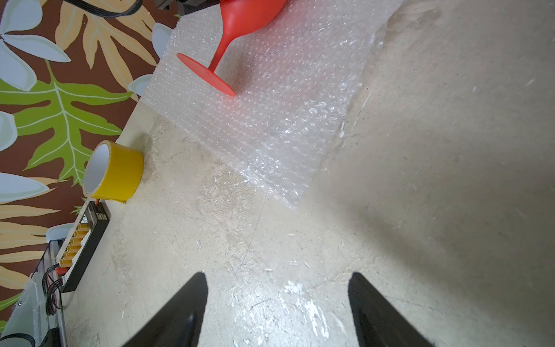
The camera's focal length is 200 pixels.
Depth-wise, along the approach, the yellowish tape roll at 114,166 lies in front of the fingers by 209 mm.
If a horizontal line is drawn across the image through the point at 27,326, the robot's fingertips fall above it.
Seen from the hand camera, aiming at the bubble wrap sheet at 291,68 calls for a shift up.
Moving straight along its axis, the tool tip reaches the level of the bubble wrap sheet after 192 mm.
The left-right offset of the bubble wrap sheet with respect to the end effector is 16 mm right.
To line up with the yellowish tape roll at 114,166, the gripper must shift left.
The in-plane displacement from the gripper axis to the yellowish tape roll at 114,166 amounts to 253 mm left and 39 mm down.
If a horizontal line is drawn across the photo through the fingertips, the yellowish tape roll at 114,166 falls above it.
